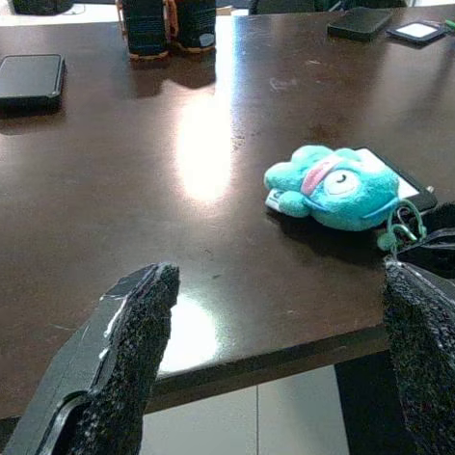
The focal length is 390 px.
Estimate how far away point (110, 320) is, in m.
0.080
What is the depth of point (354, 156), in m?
0.278
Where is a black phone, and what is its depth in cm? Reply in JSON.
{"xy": [28, 81], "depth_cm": 43.6}
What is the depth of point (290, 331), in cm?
21.8
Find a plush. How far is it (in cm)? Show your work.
Position in the image: (342, 187)
Edge pixels: (265, 180), (397, 194)
Size in the image = √((397 − 265)² + (194 − 180)²) = 133 px
Physical size ≈ 9.7 cm
Depth = focal length × physical size ÷ size in the image = 390 × 9.7 ÷ 133 = 28.4 cm
